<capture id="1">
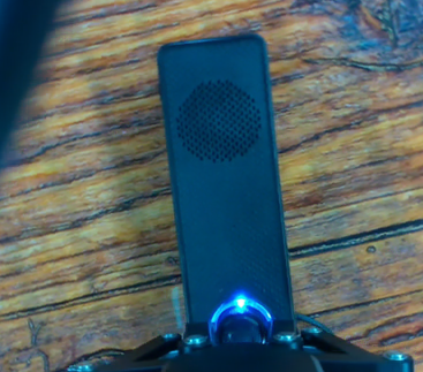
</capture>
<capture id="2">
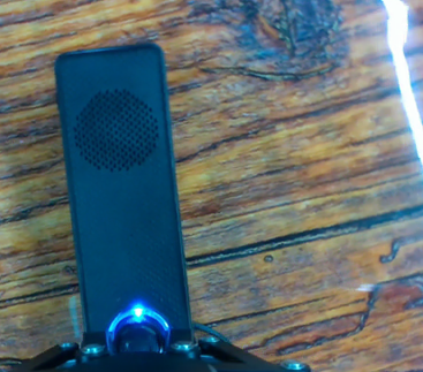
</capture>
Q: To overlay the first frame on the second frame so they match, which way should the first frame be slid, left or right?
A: left
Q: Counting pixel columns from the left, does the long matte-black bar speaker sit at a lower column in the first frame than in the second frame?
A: no
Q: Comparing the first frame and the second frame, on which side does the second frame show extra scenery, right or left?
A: right
